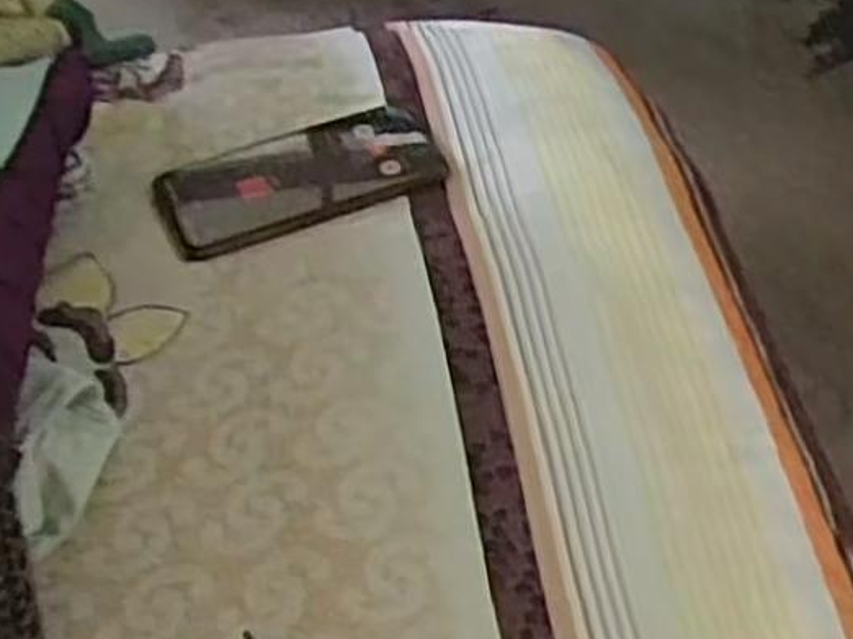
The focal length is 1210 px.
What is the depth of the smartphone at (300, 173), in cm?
74.3
